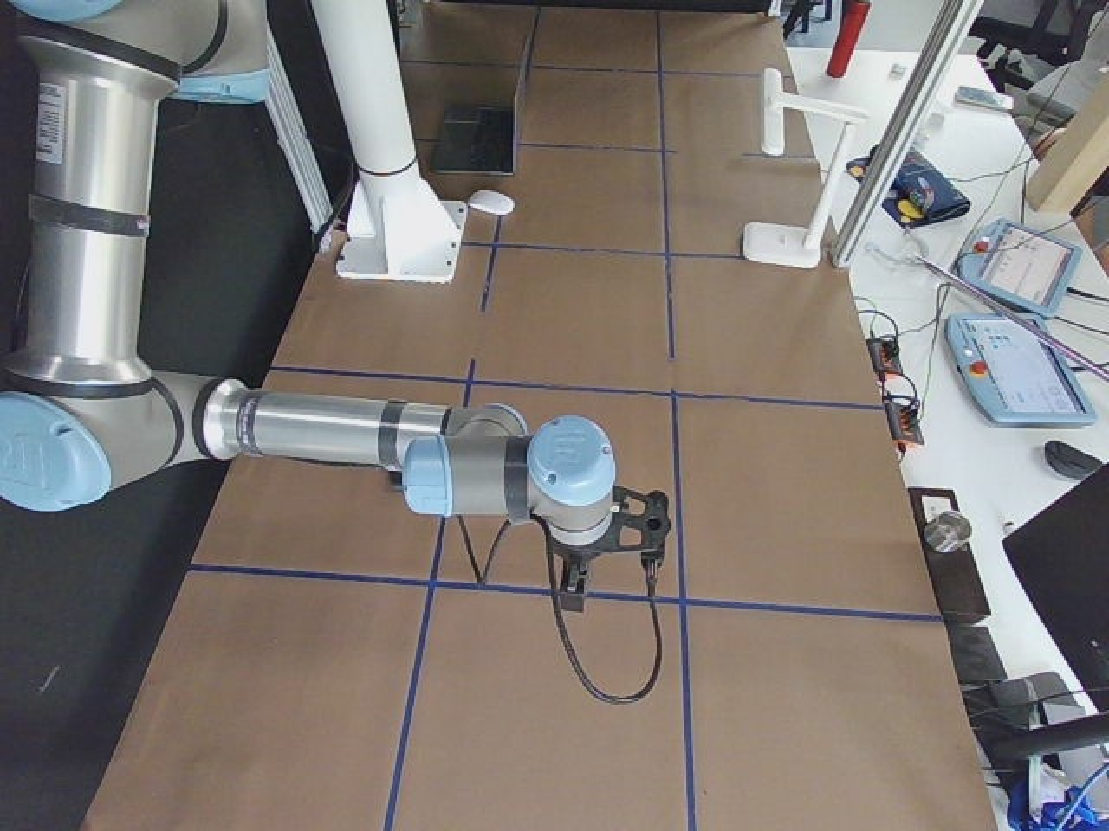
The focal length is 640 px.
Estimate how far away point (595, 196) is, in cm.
158.4
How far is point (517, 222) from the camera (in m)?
1.533
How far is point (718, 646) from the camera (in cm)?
97.0
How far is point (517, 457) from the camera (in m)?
0.576
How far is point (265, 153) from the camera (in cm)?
135.1
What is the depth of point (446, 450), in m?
0.585
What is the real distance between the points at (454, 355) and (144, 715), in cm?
76.9
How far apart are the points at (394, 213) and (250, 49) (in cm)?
68.5
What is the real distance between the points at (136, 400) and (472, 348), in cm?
74.1
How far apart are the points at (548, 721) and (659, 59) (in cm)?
187.9
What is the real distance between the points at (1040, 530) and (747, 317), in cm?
63.3
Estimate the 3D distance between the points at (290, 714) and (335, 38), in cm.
106.4
